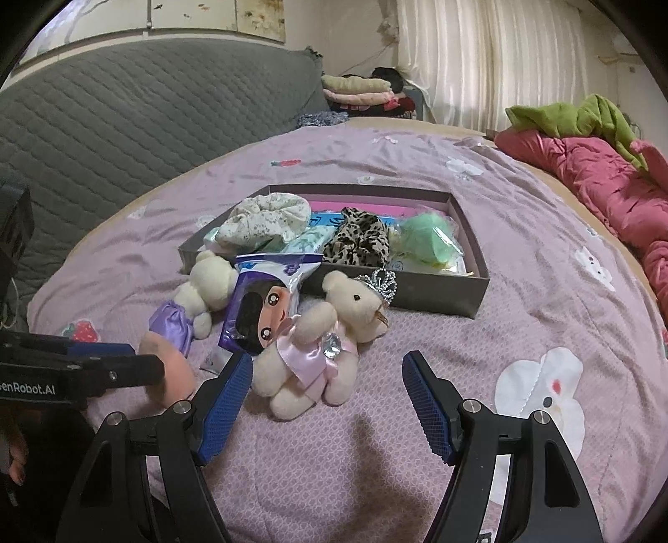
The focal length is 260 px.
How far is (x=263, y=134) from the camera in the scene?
3.321 feet

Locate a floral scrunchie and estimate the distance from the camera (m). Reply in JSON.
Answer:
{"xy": [267, 219], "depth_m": 0.217}

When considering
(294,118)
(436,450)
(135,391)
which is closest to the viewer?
(436,450)

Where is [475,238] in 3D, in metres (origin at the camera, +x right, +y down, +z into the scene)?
(0.145, -0.047, 0.224)

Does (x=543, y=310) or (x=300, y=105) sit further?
(x=300, y=105)

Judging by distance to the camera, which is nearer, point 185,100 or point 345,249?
point 345,249

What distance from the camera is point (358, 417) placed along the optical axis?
0.144 metres

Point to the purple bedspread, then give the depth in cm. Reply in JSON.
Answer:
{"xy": [522, 293], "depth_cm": 21.0}

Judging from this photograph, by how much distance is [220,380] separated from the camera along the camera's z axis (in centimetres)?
9.0

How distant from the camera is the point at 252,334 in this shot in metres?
0.170

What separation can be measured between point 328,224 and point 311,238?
9.5 cm

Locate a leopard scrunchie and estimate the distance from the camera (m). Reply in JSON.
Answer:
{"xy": [359, 242], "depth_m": 0.227}

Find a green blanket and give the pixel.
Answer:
(591, 119)

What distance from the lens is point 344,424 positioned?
14.1 cm

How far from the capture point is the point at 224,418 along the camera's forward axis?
0.080 m

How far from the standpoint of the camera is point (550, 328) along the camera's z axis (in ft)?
0.566

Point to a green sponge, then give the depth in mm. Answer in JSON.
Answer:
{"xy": [426, 242], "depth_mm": 196}

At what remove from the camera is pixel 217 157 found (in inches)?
31.28

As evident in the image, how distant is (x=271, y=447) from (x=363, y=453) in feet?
0.175

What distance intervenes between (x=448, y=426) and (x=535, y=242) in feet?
1.106

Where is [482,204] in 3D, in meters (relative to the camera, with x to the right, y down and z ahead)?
(0.250, -0.134, 0.354)

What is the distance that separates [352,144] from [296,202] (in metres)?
0.517

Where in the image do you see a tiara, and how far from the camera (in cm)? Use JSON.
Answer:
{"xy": [380, 285], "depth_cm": 18.0}
